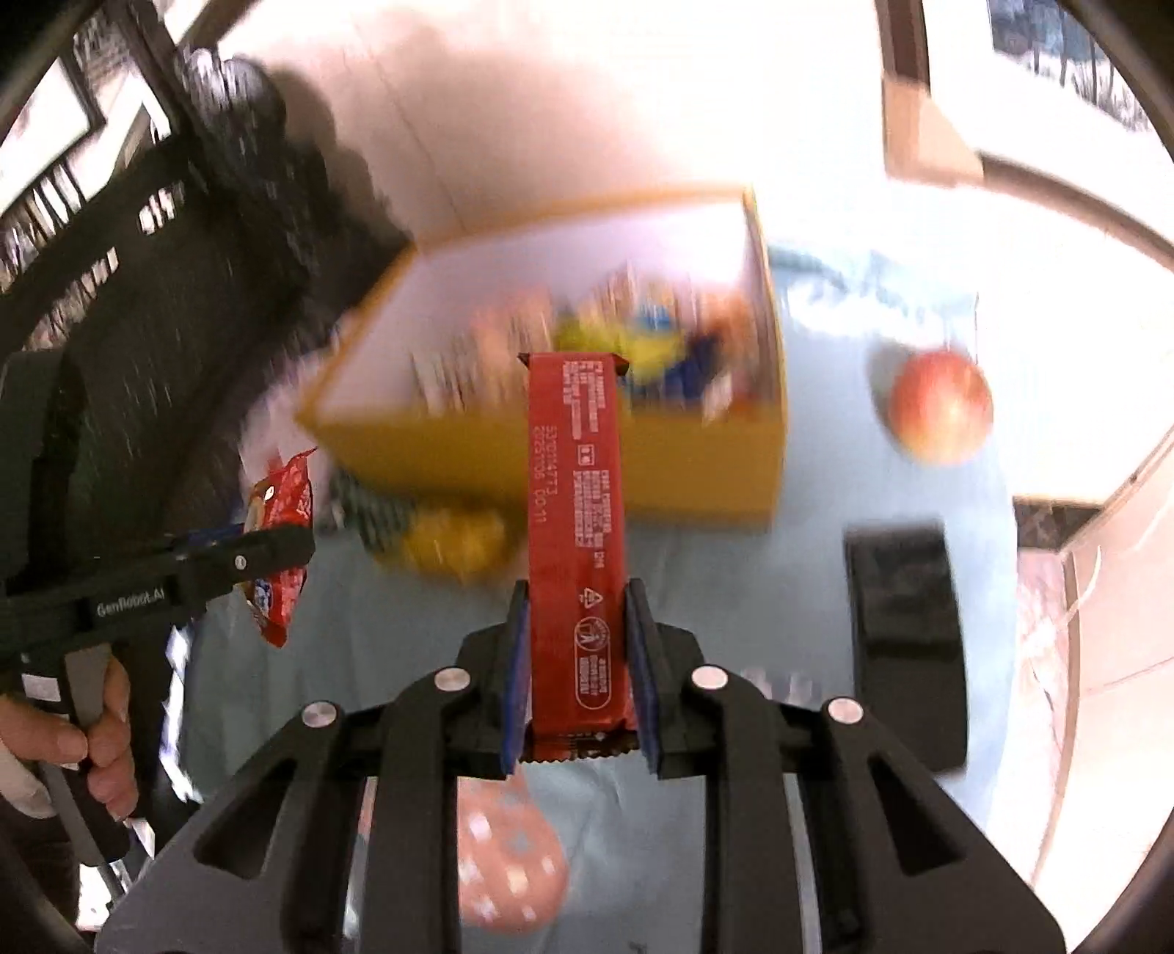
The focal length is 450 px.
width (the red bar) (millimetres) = 24
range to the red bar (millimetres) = 112
